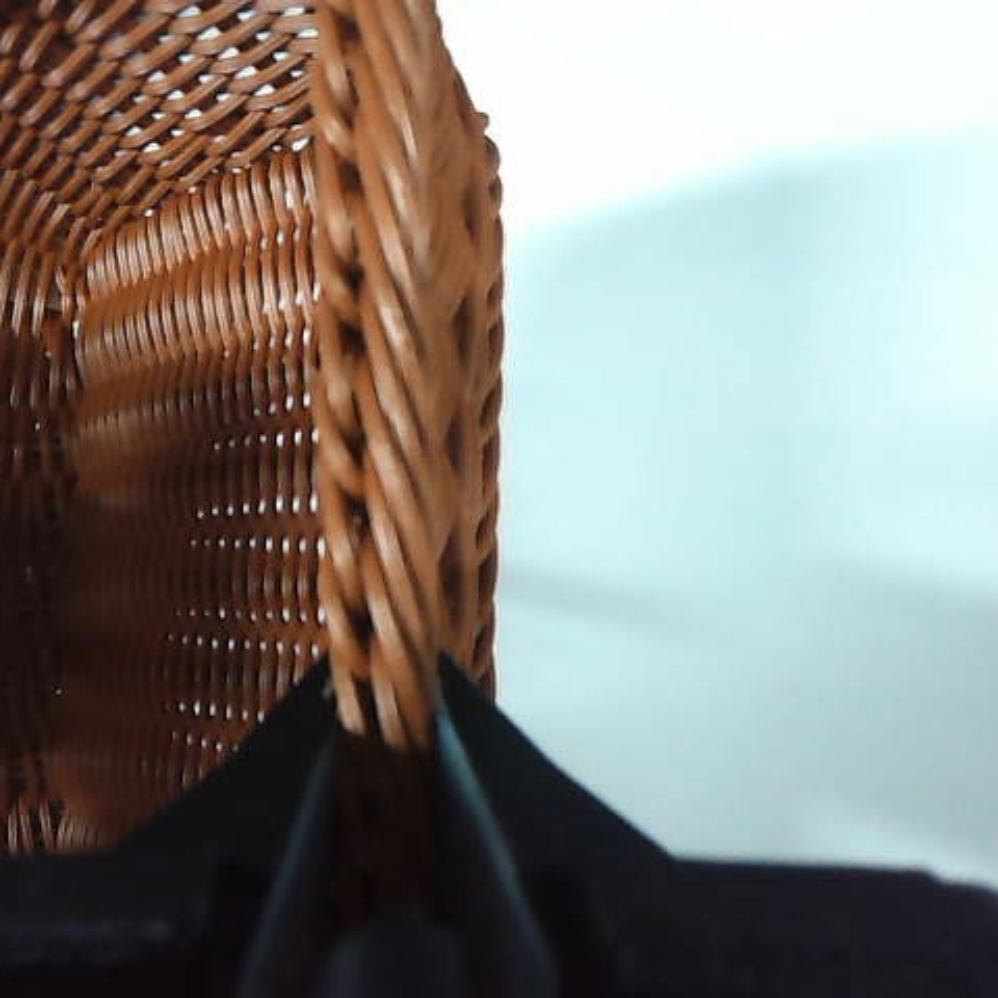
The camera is 11in above the table.
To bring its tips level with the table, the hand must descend 7in.
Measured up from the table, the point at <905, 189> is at 0in.
